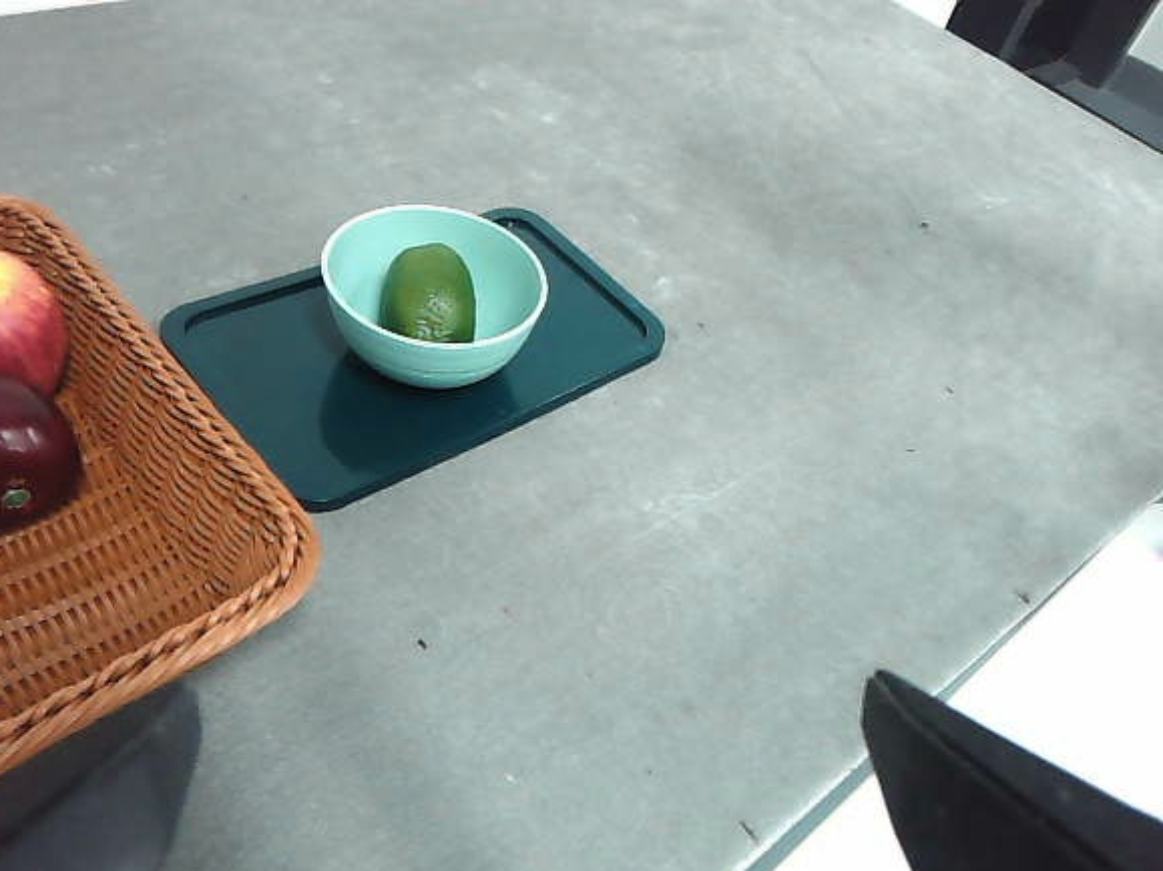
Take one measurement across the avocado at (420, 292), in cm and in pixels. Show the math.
True size ≈ 4.9 cm
Edges: (382, 292), (473, 292)
Size in the image = 473 - 382 = 91 px
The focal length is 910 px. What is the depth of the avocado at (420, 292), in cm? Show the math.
Distance = focal length × true size / size in the image = 910 × 4.9 / 91 = 49.0 cm
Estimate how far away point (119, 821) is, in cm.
10.3
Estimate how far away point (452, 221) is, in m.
0.522
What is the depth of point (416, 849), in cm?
34.9
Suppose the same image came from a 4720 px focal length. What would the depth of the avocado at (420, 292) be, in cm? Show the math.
Distance = focal length × true size / size in the image = 4720 × 4.9 / 91 = 254.2 cm
